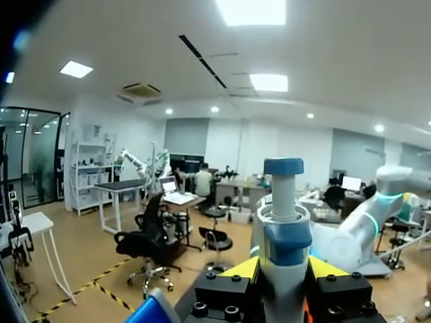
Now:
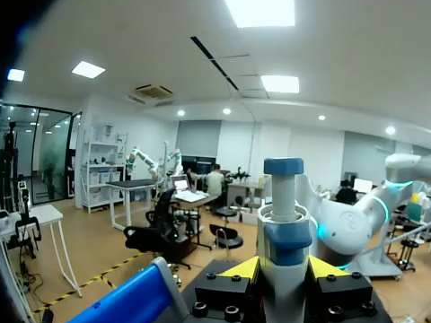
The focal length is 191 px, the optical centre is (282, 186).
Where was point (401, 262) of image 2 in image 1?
[391, 260]
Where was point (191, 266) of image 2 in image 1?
[182, 268]
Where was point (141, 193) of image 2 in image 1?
[130, 193]
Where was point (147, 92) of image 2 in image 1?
[135, 91]
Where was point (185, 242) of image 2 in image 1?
[175, 244]
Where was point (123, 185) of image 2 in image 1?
[112, 187]
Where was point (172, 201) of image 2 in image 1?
[161, 204]
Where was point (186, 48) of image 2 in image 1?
[174, 46]
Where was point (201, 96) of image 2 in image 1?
[189, 94]
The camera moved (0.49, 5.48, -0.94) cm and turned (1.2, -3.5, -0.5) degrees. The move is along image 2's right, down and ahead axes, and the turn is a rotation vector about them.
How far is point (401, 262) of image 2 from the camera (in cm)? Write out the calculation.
In image 1: (391, 260)
Lens distortion: too large to triangulate
Estimated depth ≈ 230.7 cm
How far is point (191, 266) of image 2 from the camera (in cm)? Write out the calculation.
In image 1: (182, 268)
Lens distortion: too large to triangulate
Estimated depth ≈ 188.8 cm
